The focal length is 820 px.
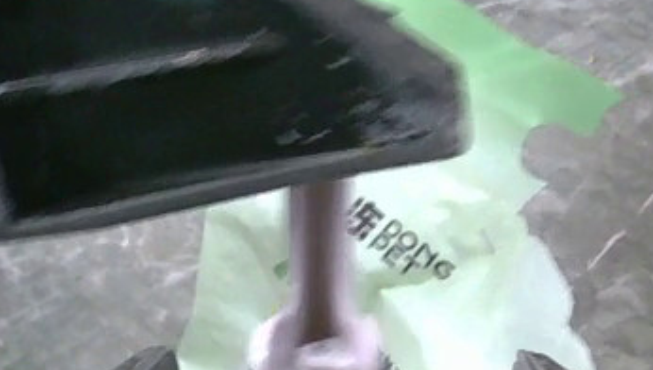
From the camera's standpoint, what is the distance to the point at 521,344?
9.44 inches

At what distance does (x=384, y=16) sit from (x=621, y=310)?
0.328 meters

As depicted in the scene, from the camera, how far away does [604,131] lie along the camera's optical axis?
1.563 feet

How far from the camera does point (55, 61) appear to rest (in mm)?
142

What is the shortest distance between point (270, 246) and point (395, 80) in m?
0.196

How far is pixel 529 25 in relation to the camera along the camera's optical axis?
20.90 inches

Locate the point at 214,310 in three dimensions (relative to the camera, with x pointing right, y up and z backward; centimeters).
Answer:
(-4.8, -5.4, -35.0)

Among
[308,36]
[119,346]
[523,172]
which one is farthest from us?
[119,346]

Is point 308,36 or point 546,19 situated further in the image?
point 546,19

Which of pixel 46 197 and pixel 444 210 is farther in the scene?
pixel 444 210

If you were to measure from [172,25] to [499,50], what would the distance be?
184 millimetres

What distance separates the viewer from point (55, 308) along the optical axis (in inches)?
21.30

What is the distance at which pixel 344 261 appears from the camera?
0.502 ft

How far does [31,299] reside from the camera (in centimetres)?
55.3

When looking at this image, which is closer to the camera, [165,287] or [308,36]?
[308,36]

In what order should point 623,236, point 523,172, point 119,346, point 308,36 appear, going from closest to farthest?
point 308,36, point 523,172, point 623,236, point 119,346

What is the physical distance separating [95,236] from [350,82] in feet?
1.484

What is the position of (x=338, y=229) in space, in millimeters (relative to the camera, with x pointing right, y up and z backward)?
(2, -8, -152)

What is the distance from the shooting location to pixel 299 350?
0.491ft

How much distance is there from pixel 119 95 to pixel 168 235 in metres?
0.406

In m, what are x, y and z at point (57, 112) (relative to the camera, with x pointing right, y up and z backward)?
(-0.045, 0.012, -0.142)

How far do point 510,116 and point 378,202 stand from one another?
57mm

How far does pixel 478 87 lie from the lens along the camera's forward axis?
30.0 centimetres
